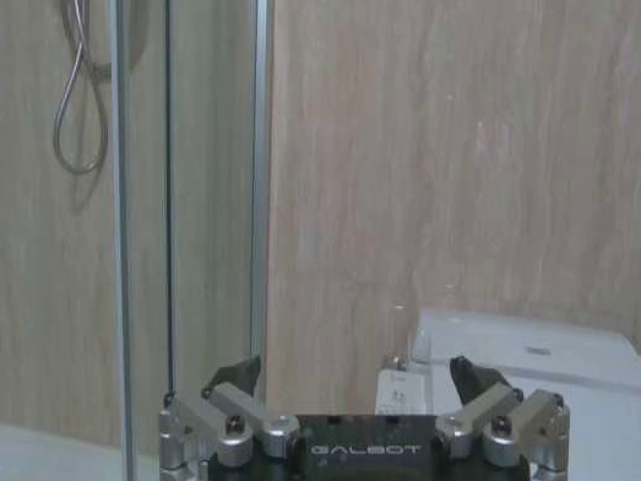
### Where in the image do you see the lid, and how far from the camera (in centimetres)?
column 630, row 437, 53 centimetres

### How far into the scene is the point at column 408, row 327, counting from the camera (centimetres)? Roughly is fine.
I'd say 92 centimetres.

### Tell me the distance from the viewpoint to the point at column 102, row 188. Give it in centimetres. Roughly is fine.
Its depth is about 106 centimetres.

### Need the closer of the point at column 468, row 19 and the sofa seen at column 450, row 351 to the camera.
This photo doesn't show any sofa.

